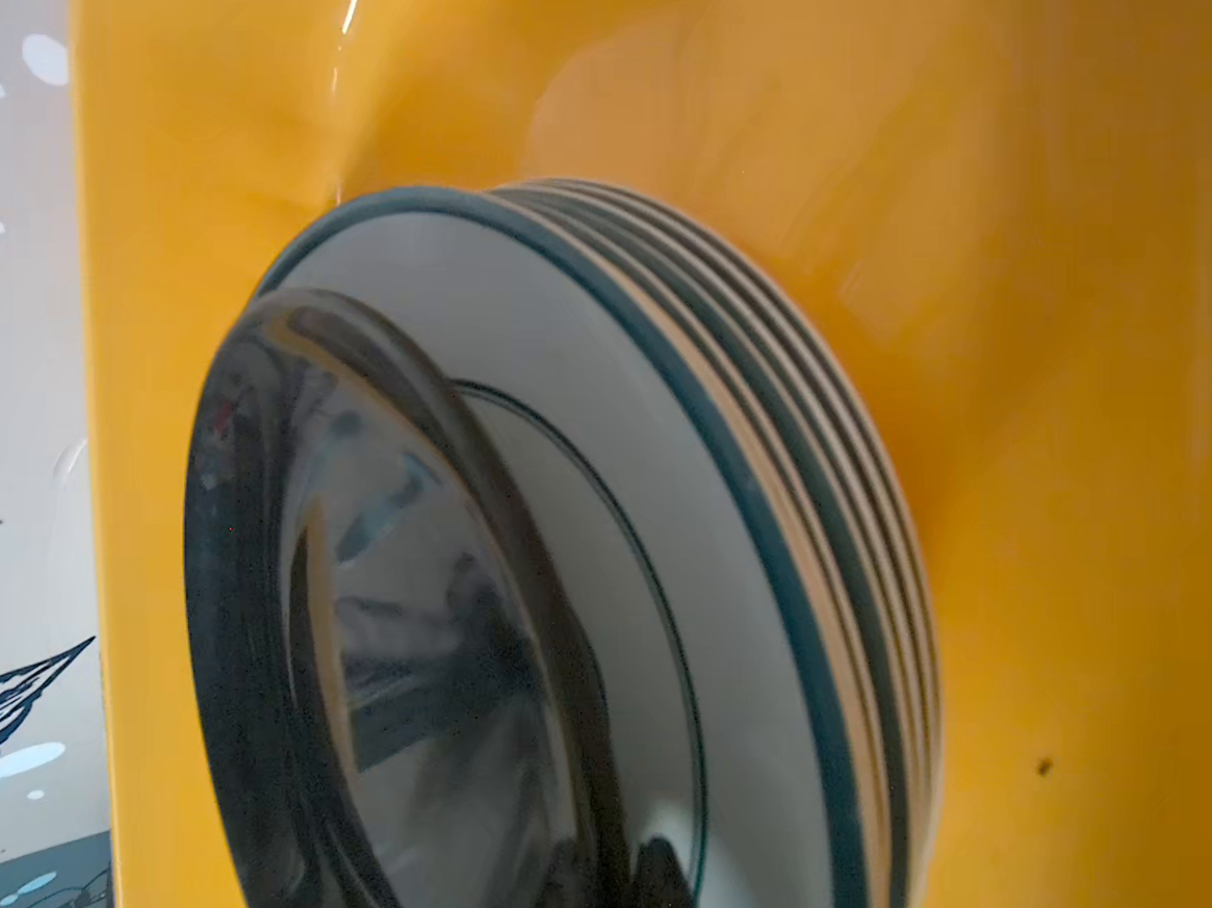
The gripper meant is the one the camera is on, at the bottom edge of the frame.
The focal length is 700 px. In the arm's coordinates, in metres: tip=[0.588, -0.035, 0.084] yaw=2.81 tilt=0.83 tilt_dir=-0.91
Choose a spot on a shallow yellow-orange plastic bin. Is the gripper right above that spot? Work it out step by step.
Shallow yellow-orange plastic bin: at (1150, 147)
Where the gripper would land: (803, 732)
Offset right in the picture: about 0.051 m
Offset up in the picture: about 0.094 m
Picture right, in the arm's axes = (cos(yaw), sin(yaw)) = (cos(2.81), sin(2.81)) = (-0.946, 0.326)
Picture up, in the arm's axes = (-sin(yaw), cos(yaw)) = (-0.326, -0.946)
Move = offset right * picture right + offset up * picture up = 0.051 * (-0.946, 0.326) + 0.094 * (-0.326, -0.946) = (-0.079, -0.072) m
Goal = tip + move = (0.588, -0.035) + (-0.079, -0.072) = (0.509, -0.107) m
Length of the move = sqrt((-0.079)^2 + (-0.072)^2) = 0.107 m
Lined up (within 0.02 m)? 0.107 >= 0.02, so no
